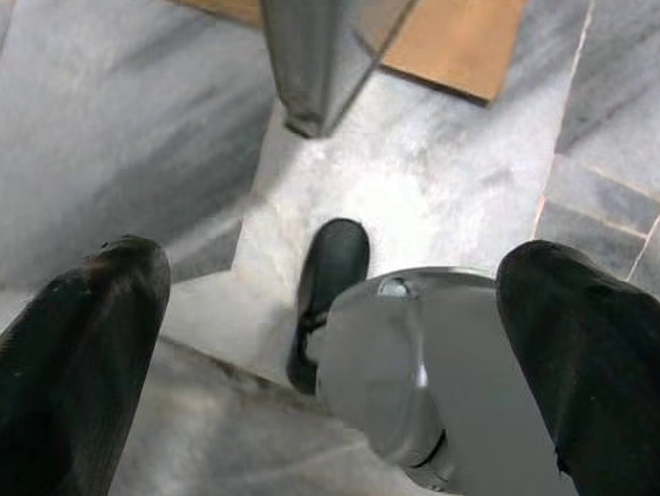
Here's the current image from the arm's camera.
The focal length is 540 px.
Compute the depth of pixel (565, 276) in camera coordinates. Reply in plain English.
8.5 cm from the camera.

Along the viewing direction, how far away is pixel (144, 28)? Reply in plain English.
Its depth is about 59.3 cm.

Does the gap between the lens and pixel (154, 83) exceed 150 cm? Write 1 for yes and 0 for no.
0

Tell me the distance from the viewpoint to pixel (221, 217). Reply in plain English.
Maybe 61.1 cm.

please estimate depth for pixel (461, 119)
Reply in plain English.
Close to 61.8 cm.

